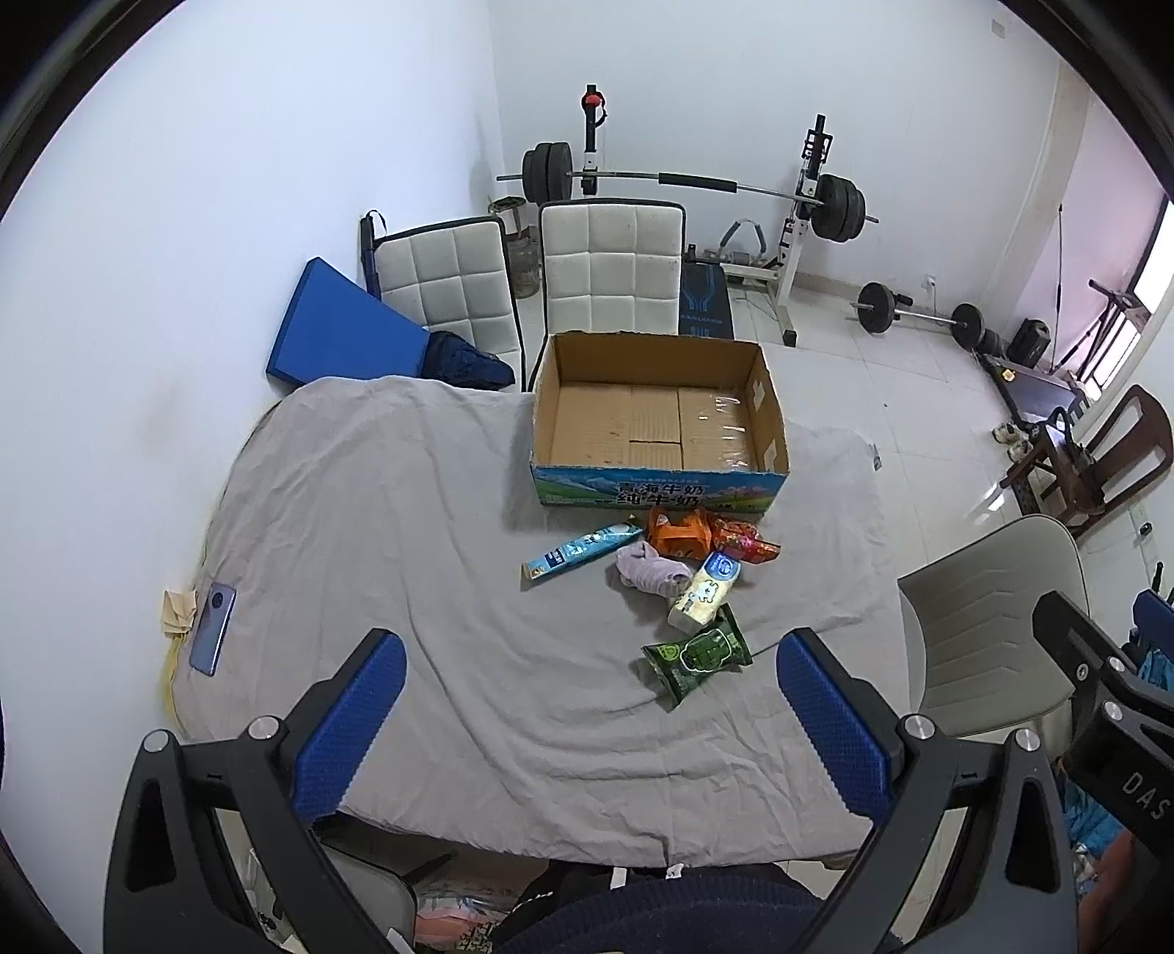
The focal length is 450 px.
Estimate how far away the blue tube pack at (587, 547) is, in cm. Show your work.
True span ≈ 16.5 cm
Edge pixels: (522, 574), (640, 527)
Apparent span = √((640 - 522)² + (574 - 527)²) = 127 px
Depth = focal length · true span / apparent span = 450 · 16.5 / 127 = 58.5 cm
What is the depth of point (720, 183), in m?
1.48
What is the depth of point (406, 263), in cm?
101.2
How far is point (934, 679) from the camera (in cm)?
67.4
